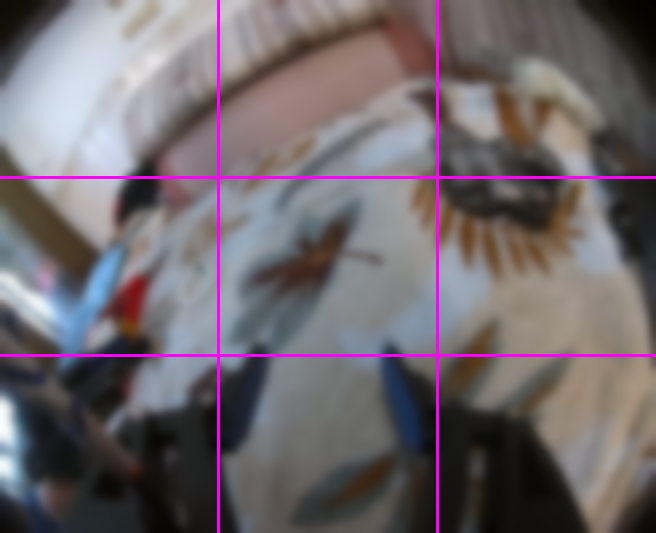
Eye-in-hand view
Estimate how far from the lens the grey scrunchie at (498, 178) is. 0.100 m
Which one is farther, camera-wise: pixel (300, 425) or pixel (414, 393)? pixel (300, 425)
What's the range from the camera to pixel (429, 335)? 0.130 m
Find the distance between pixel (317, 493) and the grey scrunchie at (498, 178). 0.195 m
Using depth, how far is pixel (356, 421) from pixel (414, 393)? 0.056 m
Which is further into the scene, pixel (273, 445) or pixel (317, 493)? pixel (273, 445)
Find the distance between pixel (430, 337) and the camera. 0.129 m
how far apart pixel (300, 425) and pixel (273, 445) 0.024 m
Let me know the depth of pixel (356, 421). 0.120 m
